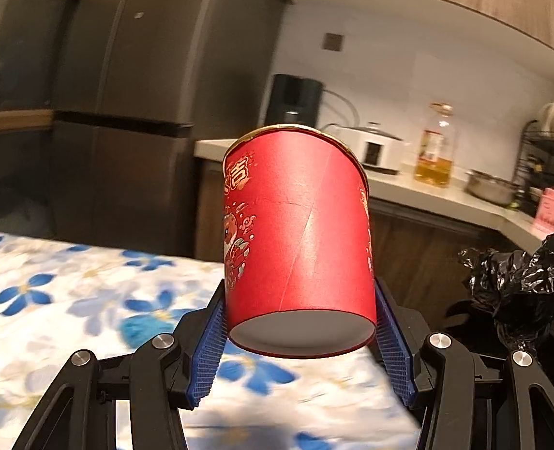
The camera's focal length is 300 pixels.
**Question:** Depth reading at the spot at (x=101, y=145) (millimeters)?
**Answer:** Approx. 863 millimetres.

**Question:** How far away does the spot at (x=525, y=109) sit from the point where this was shot (millimeters)?
**Answer:** Approx. 1011 millimetres.

**Question:** Straight-line distance, the spot at (x=69, y=83) to the spot at (x=525, y=109) (millimeters)?
**Answer:** Approx. 2093 millimetres.

**Question:** What's the z-distance of the spot at (x=445, y=171) from the camera (millimeters)?
**Answer:** Approx. 1034 millimetres.

**Question:** What depth does the camera see the spot at (x=314, y=386) at (millimeters)?
**Answer:** Approx. 289 millimetres.

**Question:** the camera and the spot at (x=69, y=83) less than 2100 millimetres apart? True or false?
**Answer:** True.

